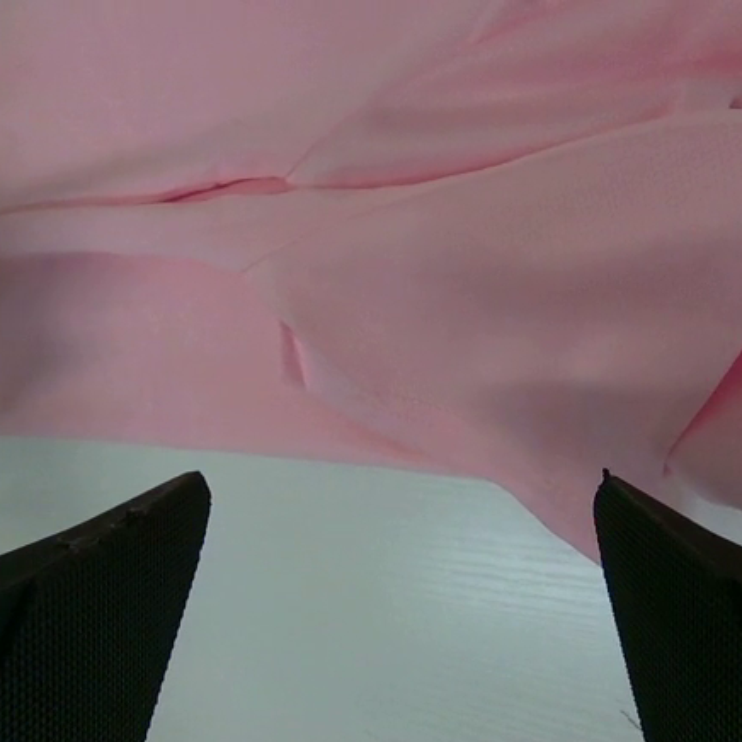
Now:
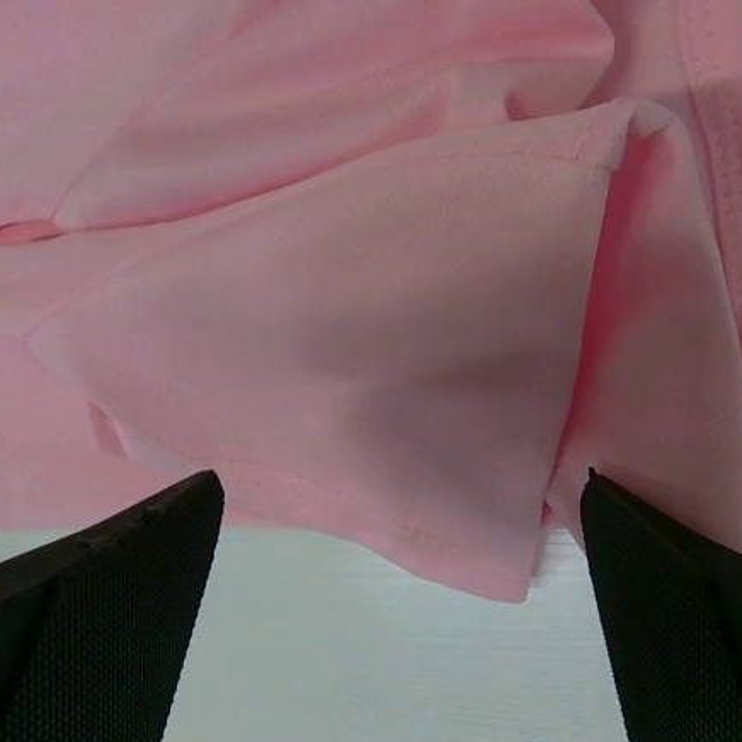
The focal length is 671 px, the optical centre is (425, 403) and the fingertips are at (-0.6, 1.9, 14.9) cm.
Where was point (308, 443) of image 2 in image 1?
[475, 389]
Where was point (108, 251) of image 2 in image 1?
[329, 204]
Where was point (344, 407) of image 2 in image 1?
[514, 359]
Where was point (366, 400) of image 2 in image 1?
[536, 354]
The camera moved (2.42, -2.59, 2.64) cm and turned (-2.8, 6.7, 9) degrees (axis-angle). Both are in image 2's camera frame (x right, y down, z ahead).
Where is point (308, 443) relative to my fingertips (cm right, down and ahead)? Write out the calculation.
Same point in image 1: (475, 389)
Lens distortion: small
Without the rotation = (475, 389) rotated by (2.8, -6.7, -9) degrees = (391, 355)
Shift in y = 355 - 443 = -88 px
Pixels from centre = 355 - 403 = -48 px
Depth = (focal length * move down - pixels from centre * move ahead) / shift = (671 * (-2.59) - (-48) * 2.64) / (-88) = (-1737.89 - (-126.72)) / (-88) = -1611.17 / (-88) = 18.3 cm
Right of the camera = (x - centre x) * depth / focal length = (308 - 425) * 18.3 / 671 = -3.2 cm
Down from the camera = (y - centre y) * depth / focal length = (443 - 403) * 18.3 / 671 = 1.1 cm
Offset = (right, down, depth) - fingertips = (-3.2, 1.1, 18.3) - (-0.6, 1.9, 14.9) = (-2.6, -0.8, 3.4) cm
Would closing now pinch that exact spot? no
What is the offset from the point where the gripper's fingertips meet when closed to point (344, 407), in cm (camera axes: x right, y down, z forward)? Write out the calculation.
Same point in image 1: (514, 359)
Lens distortion: small
Without the rotation = (514, 359) rotated by (2.8, -6.7, -9) degrees = (425, 319)
Shift in y = 319 - 407 = -88 px
Pixels from centre = 319 - 403 = -84 px
Depth = (focal length * move down - pixels from centre * move ahead) / shift = (671 * (-2.59) - (-84) * 2.64) / (-88) = (-1737.89 - (-221.76)) / (-88) = -1516.13 / (-88) = 17.2 cm
Right of the camera = (x - centre x) * depth / focal length = (344 - 425) * 17.2 / 671 = -2.1 cm
Down from the camera = (y - centre y) * depth / focal length = (407 - 403) * 17.2 / 671 = 0.1 cm
Offset = (right, down, depth) - fingertips = (-2.1, 0.1, 17.2) - (-0.6, 1.9, 14.9) = (-1.5, -1.8, 2.3) cm
Would closing now pinch that exact spot? no
